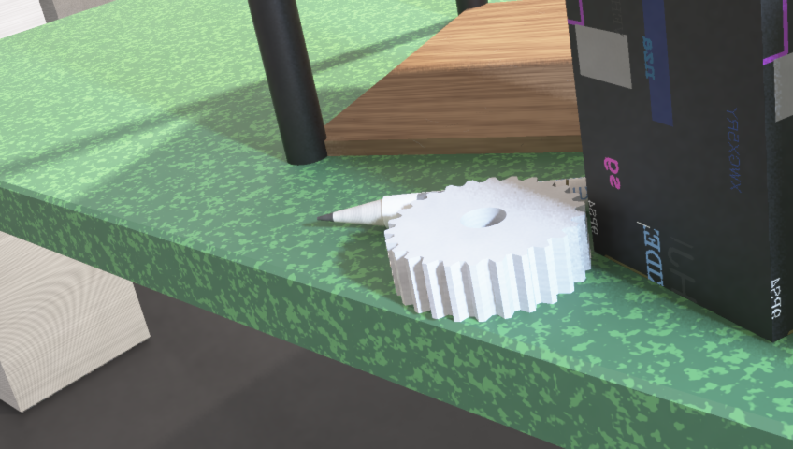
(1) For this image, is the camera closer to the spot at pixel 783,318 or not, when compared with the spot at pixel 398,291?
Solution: yes
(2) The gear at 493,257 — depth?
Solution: about 26.3 centimeters
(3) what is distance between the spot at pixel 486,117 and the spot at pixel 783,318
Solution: about 18.1 centimeters
